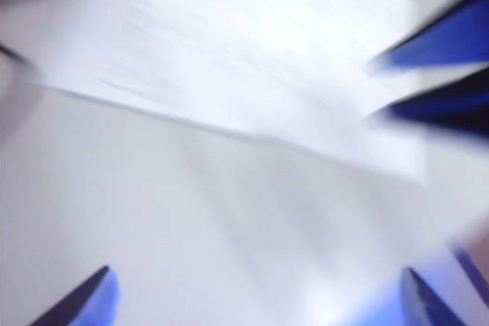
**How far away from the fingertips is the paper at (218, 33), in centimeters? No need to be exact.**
Approximately 29 centimeters.

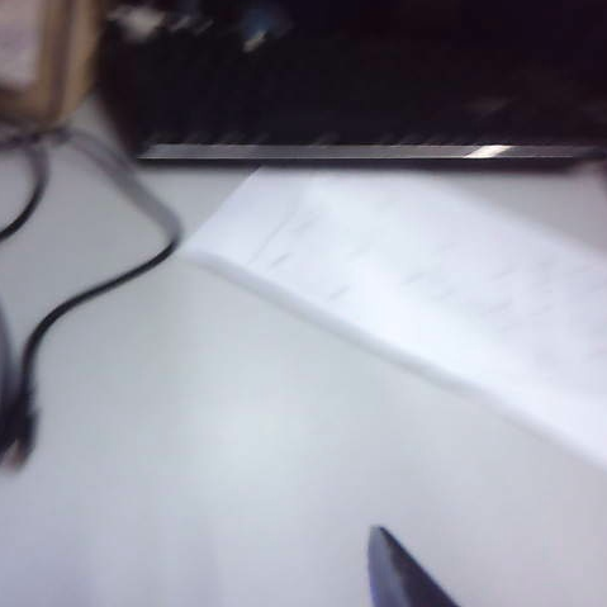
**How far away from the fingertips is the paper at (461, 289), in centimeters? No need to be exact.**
Approximately 30 centimeters.

